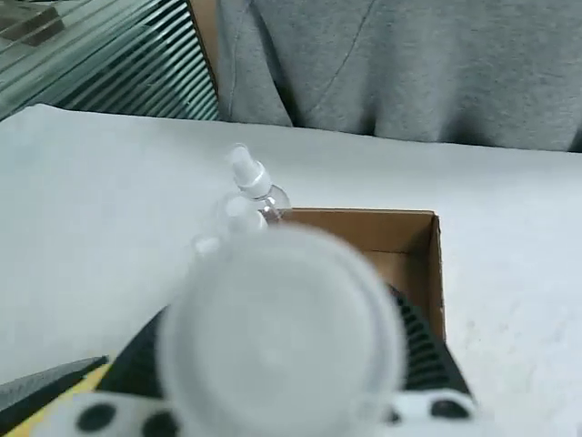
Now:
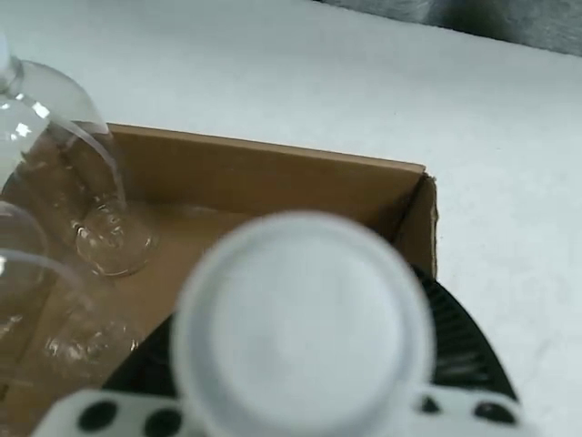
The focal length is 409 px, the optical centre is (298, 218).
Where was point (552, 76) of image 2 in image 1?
[522, 163]
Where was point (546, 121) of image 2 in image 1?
[519, 190]
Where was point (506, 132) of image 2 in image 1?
[494, 198]
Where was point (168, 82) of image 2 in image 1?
[295, 190]
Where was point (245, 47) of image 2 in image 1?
[335, 168]
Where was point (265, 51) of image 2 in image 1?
[346, 169]
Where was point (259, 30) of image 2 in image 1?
[342, 158]
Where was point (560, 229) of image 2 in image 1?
[530, 248]
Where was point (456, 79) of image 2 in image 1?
[461, 172]
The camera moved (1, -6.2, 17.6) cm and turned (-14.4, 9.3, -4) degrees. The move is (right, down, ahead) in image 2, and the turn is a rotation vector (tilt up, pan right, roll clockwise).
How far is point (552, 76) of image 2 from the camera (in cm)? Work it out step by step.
Same point in image 1: (522, 163)
Lens distortion: small
Corrected for the turn = (522, 163) rotated by (14.4, -9.3, 4) degrees = (459, 74)
Parallax in x = 459 - 552 = -93 px
Pixels from centre = 459 - 298 = 161 px
Depth = (focal length * move right - pixels from centre * move ahead) / parallax = (409 * 1 - 161 * 17.6) / (-93) = (409 - 2833.6) / (-93) = -2424.6 / (-93) = 26.1 cm
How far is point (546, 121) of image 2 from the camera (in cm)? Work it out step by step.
Same point in image 1: (519, 190)
Lens distortion: small
Corrected for the turn = (519, 190) rotated by (14.4, -9.3, 4) degrees = (452, 102)
Parallax in x = 452 - 546 = -94 px
Pixels from centre = 452 - 298 = 154 px
Depth = (focal length * move right - pixels from centre * move ahead) / parallax = (409 * 1 - 154 * 17.6) / (-94) = (409 - 2710.4) / (-94) = -2301.4 / (-94) = 24.5 cm
